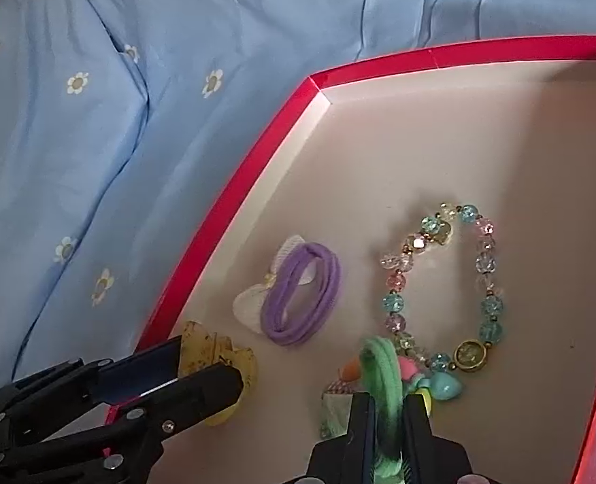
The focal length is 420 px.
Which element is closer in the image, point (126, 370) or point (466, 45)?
point (126, 370)

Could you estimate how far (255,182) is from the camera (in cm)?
26.5

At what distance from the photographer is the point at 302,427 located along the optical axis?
0.515 ft

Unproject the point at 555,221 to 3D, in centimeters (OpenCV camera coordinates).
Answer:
(9.7, -1.1, 13.8)

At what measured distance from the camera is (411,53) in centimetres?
22.8

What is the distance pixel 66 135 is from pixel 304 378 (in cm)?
71.5

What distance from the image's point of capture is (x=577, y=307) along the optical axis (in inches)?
4.48

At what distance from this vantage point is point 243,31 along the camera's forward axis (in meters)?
0.51

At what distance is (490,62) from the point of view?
0.20m

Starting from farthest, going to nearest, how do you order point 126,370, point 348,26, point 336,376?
1. point 348,26
2. point 126,370
3. point 336,376

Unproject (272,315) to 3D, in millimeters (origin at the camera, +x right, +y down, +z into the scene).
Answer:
(-12, 32, 184)

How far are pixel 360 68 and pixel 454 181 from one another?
0.392 feet

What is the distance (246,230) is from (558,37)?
20.9 cm

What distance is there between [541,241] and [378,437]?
0.09 metres

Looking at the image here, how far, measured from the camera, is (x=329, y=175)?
0.25m

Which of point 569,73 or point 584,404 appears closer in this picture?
point 584,404

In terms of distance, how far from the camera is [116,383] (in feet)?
0.59

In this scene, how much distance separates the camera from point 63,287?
0.57 meters

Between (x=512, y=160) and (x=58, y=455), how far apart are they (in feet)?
0.71

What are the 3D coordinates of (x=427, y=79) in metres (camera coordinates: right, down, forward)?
(0.074, -0.101, 0.233)

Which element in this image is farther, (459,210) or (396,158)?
(396,158)

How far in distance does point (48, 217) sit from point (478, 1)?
2.193ft

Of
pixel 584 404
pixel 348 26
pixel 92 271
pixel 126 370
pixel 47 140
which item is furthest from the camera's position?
pixel 47 140
